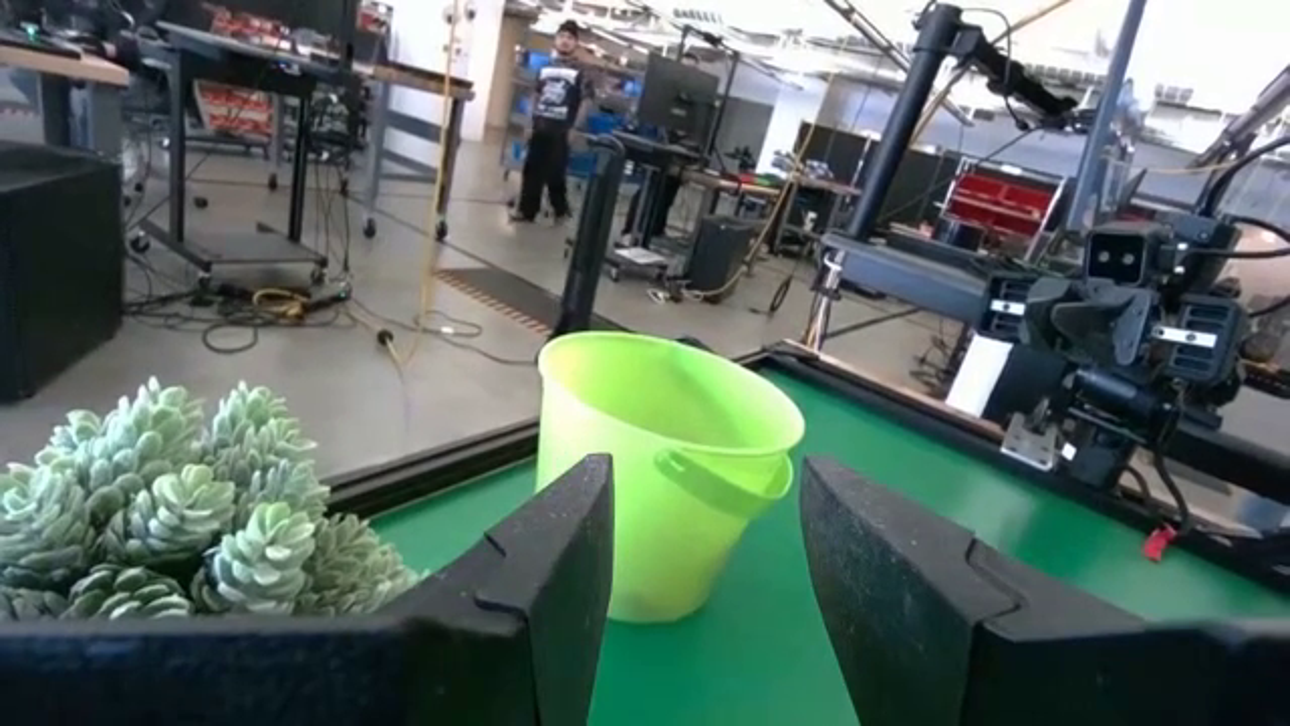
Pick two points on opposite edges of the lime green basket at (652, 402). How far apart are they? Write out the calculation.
True size ≈ 17.1 cm
Edge pixels: (667, 620), (672, 342)
Size in pixels = √((672 - 667)² + (620 - 342)²) = 278 px
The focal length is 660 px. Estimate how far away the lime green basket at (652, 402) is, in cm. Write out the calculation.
Depth = focal length · true size / size in pixels = 660 · 17.1 / 278 = 40.6 cm
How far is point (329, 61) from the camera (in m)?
2.89
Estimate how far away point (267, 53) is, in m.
2.50
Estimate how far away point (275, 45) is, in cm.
267.8
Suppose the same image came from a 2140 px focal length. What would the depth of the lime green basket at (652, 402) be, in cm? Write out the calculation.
Depth = focal length · true size / size in pixels = 2140 · 17.1 / 278 = 131.6 cm
